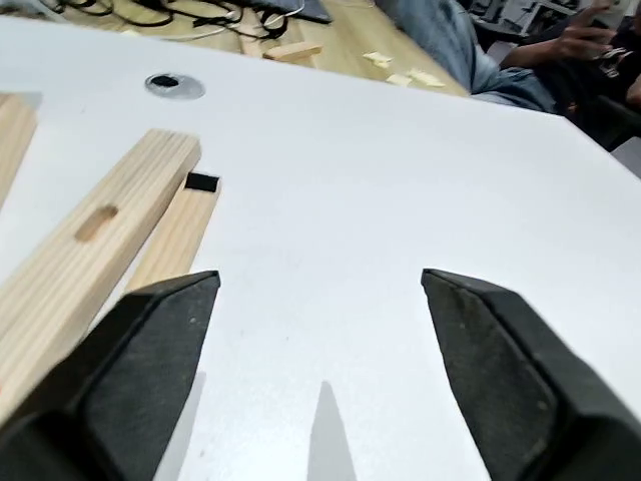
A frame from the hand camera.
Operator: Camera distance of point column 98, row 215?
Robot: Approx. 0.173m.
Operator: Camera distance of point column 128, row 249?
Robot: Approx. 0.169m.
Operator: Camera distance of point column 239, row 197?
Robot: Approx. 0.234m.
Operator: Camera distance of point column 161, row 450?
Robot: Approx. 0.070m.
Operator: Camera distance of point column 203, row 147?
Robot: Approx. 0.263m.
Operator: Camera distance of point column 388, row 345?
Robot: Approx. 0.179m.
